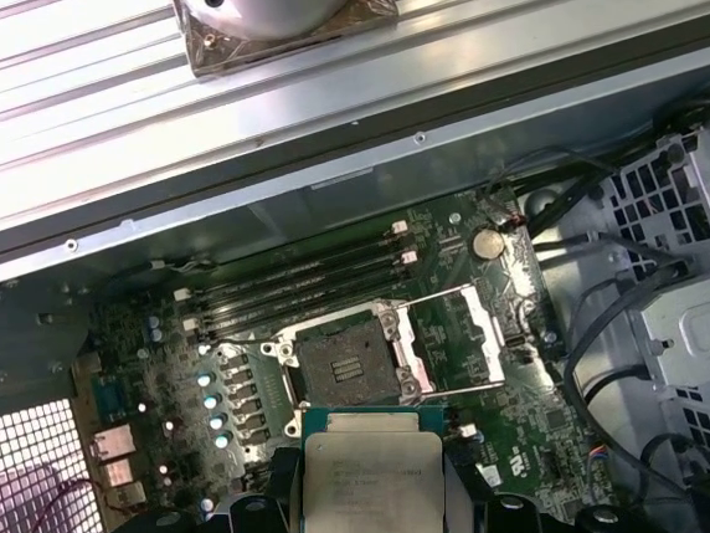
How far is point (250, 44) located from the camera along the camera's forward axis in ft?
1.184

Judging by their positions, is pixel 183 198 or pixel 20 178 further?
pixel 20 178

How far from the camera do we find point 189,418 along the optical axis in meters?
0.320

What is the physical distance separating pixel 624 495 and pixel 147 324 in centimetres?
34.0

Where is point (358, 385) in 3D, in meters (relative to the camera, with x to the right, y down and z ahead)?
(0.002, 0.078, 0.320)

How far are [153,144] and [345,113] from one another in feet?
0.470

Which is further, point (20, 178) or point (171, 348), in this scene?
point (20, 178)

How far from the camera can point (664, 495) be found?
31.6 cm

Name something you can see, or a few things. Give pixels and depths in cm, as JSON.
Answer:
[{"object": "cpu cover", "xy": [471, 336], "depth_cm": 32.8}]

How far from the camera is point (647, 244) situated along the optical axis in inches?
12.42

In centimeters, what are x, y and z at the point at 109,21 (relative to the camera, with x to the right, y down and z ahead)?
(-18.6, -18.6, 37.1)

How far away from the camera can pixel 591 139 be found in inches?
12.36

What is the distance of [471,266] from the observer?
1.090 feet

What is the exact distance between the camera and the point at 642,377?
32.9cm

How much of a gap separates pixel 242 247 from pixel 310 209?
0.281 ft

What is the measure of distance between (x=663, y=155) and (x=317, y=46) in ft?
0.793

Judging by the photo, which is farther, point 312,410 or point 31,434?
point 31,434

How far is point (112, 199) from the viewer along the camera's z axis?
0.185m
